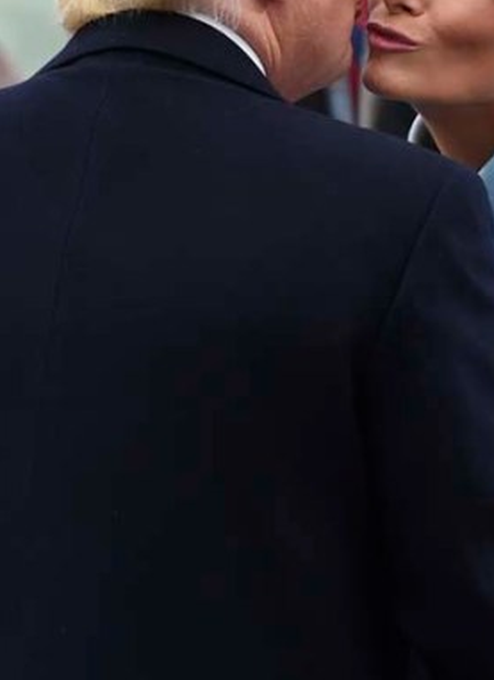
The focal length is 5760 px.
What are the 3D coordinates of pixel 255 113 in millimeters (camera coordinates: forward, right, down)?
(4223, 7, -166)

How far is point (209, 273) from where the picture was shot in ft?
13.3

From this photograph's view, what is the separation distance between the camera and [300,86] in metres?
4.53

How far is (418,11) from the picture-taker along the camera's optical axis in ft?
16.3

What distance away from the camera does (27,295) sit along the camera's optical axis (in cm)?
411

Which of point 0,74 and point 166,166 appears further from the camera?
point 0,74

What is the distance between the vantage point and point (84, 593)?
4.05 meters

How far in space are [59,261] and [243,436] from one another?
0.19 m

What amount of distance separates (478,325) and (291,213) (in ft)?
0.53

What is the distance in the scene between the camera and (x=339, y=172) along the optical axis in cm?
415

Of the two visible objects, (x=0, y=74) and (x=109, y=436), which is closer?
(x=109, y=436)

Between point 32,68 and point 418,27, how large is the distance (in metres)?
5.97

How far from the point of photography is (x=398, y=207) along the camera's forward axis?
13.5 ft

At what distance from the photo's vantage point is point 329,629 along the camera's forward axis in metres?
4.14

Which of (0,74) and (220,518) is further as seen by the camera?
(0,74)

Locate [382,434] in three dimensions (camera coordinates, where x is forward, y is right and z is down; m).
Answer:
(4.12, 0.10, 0.07)

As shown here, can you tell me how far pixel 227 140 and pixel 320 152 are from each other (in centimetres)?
7

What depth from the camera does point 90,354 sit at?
4.07 m

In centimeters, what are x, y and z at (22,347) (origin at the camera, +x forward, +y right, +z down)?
(410, -16, 1)

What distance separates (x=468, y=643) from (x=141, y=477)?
0.99 feet

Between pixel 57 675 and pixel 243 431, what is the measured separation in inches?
8.5
